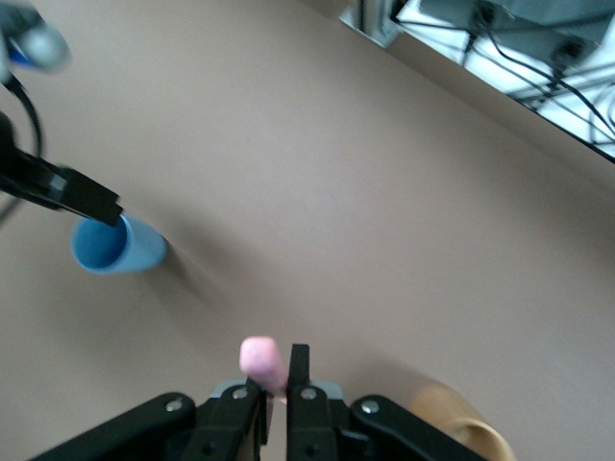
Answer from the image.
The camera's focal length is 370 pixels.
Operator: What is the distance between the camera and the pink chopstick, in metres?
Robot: approximately 0.123 m
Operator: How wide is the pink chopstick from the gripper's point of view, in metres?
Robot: approximately 0.015 m
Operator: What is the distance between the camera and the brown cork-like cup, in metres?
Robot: approximately 0.350 m
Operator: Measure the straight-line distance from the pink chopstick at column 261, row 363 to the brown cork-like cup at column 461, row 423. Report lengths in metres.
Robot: approximately 0.310 m
